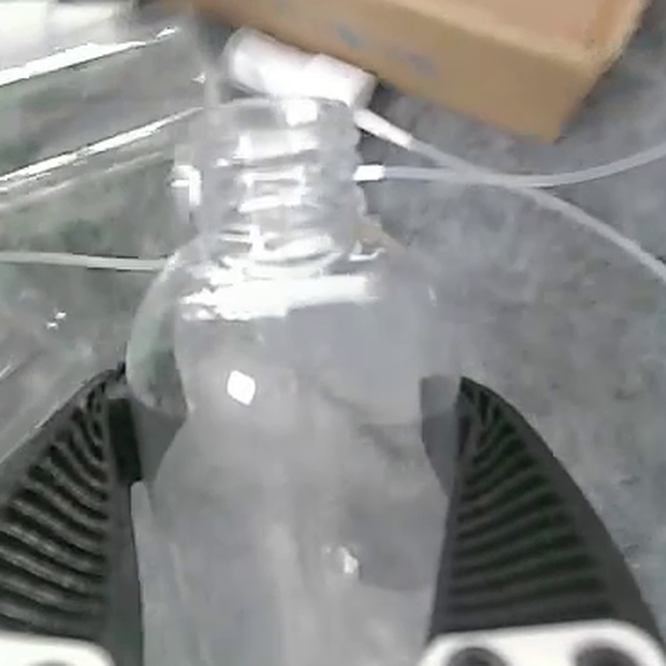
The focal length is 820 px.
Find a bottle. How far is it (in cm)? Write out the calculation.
Position in the image: (293, 361)
Endpoints: (135, 393), (455, 393)
Span in pixels = 455 − 135 = 320 px
Real span ≈ 4.6 cm
Depth = focal length × real span ÷ span in pixels = 820 × 4.6 ÷ 320 = 11.8 cm
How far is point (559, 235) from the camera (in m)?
0.240
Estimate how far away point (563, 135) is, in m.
0.247
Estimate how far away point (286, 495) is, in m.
0.114
